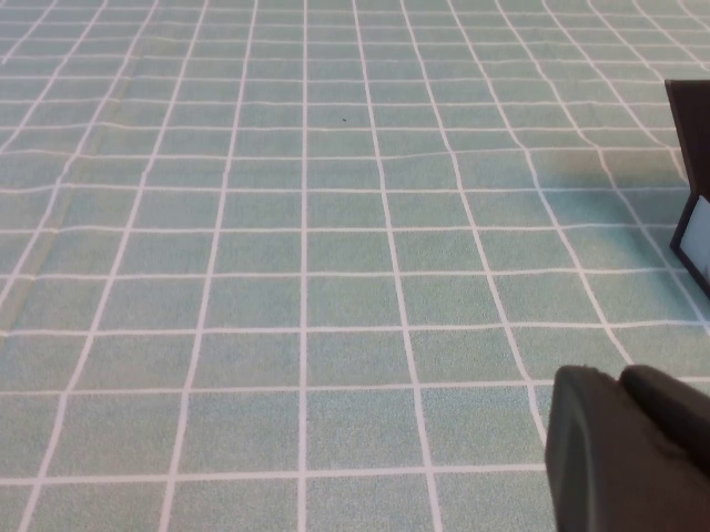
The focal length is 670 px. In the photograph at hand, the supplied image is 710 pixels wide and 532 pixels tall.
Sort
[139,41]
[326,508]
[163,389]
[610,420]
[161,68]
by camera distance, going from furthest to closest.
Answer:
[139,41], [161,68], [163,389], [326,508], [610,420]

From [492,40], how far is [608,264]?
319mm

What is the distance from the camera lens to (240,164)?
426 millimetres

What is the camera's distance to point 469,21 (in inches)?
25.13

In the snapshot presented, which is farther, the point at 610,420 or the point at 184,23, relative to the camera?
the point at 184,23

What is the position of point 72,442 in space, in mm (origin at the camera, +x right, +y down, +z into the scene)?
(-108, 65, 262)

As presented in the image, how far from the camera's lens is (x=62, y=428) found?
10.49 inches

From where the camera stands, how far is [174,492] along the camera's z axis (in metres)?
0.25

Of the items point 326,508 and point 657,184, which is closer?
point 326,508

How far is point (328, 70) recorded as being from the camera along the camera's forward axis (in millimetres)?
544

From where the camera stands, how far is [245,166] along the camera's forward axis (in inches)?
16.74

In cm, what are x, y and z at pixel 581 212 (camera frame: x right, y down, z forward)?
(13.5, -3.7, 39.4)

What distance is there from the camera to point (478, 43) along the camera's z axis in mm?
596

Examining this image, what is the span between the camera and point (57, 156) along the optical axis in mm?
427

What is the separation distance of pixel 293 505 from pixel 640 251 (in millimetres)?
236

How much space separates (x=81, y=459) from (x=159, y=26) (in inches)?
18.31

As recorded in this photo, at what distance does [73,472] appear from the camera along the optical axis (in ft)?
0.82

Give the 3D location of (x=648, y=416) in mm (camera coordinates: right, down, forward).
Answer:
(40, 19, 91)

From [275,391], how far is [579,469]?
21.6 centimetres

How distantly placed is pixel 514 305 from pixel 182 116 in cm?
27.6

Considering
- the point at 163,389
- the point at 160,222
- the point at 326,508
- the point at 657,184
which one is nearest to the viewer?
the point at 326,508

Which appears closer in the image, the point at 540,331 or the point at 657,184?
the point at 540,331

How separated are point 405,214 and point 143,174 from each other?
0.535 ft
